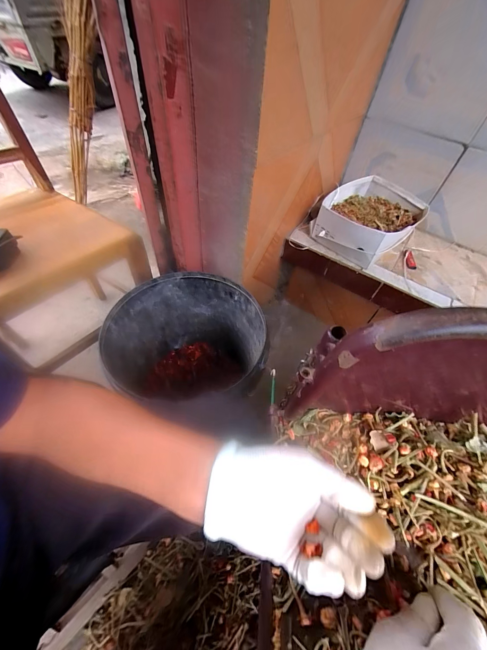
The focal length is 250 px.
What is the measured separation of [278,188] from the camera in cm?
59.5

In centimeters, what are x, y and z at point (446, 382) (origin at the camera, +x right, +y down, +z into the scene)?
(26.3, 7.4, 32.9)

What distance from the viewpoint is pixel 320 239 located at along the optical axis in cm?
76.3

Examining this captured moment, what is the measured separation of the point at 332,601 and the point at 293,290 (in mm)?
805

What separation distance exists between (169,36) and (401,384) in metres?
0.61

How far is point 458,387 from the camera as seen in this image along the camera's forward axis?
12.95 inches

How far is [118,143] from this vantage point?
6.423 ft

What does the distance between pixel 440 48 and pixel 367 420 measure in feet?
2.96

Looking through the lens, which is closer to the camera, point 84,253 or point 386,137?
point 84,253

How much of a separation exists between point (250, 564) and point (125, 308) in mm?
586

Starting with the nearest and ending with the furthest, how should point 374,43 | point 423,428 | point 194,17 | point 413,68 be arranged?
point 423,428
point 194,17
point 374,43
point 413,68

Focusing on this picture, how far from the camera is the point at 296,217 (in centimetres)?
81.7

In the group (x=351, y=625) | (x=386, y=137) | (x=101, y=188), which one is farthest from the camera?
(x=101, y=188)

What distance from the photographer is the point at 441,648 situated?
16.8cm

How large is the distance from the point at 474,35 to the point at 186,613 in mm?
1338

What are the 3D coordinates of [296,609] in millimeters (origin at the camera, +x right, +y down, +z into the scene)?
(47, 251, 224)

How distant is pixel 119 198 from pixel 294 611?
187.7 centimetres

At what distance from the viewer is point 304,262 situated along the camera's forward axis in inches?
32.02

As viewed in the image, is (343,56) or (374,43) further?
(374,43)

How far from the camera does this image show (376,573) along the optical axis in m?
0.18

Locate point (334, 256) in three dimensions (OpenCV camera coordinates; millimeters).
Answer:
(277, -209, 771)

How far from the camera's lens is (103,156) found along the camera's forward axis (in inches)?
77.31

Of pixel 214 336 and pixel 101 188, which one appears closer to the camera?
pixel 214 336
